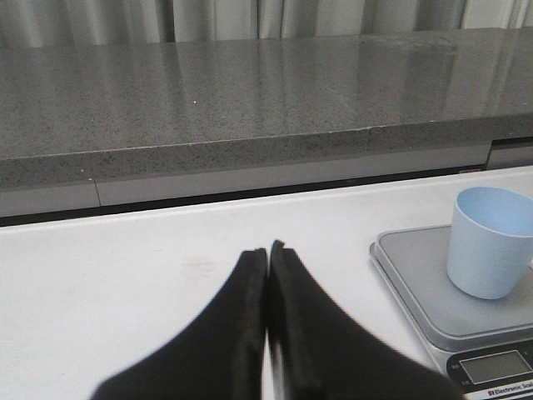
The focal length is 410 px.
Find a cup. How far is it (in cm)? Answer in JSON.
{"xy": [491, 237], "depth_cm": 33.0}
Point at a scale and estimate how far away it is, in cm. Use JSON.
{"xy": [476, 339], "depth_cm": 34.7}
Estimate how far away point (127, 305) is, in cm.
41.9
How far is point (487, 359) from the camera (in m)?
0.35
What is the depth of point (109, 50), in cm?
96.1
